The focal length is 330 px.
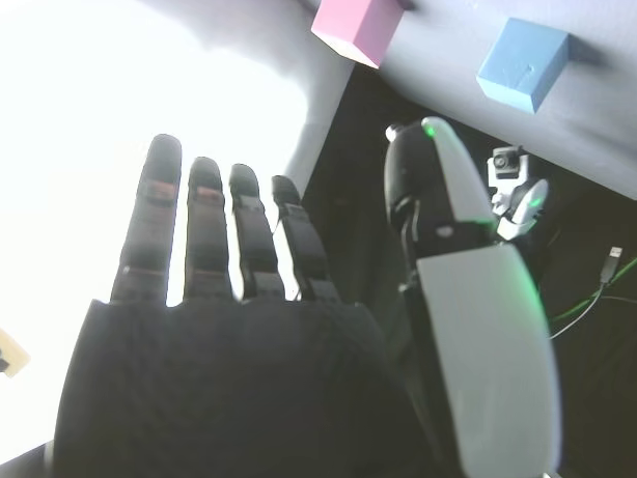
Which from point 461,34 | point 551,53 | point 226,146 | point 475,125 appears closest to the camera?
point 551,53

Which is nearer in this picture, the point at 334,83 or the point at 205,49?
the point at 205,49

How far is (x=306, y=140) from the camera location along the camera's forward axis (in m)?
0.739

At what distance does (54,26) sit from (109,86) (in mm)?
71

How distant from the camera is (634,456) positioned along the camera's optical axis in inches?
27.14

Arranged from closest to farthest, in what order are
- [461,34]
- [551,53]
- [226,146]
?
[551,53] < [461,34] < [226,146]

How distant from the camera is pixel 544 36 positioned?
27.1cm

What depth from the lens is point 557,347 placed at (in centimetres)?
75.1

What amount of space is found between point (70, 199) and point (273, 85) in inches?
14.31

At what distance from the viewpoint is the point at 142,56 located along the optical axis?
0.380 metres

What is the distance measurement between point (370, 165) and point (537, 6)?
0.638 metres

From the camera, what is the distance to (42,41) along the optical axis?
0.303 meters

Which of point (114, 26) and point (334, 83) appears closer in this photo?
point (114, 26)

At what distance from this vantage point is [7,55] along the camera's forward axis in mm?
289

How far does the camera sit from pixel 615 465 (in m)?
0.707

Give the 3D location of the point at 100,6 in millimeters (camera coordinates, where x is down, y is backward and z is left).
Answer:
(-236, -326, 221)

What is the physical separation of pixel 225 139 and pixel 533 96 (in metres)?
0.427

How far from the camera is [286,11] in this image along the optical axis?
527mm

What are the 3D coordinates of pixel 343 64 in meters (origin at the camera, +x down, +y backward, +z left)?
(-0.374, -0.723, -0.054)

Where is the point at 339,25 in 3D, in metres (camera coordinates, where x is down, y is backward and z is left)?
(-0.240, -0.377, -0.024)

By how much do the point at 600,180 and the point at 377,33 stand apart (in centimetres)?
58.6

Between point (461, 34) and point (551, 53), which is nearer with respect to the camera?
point (551, 53)
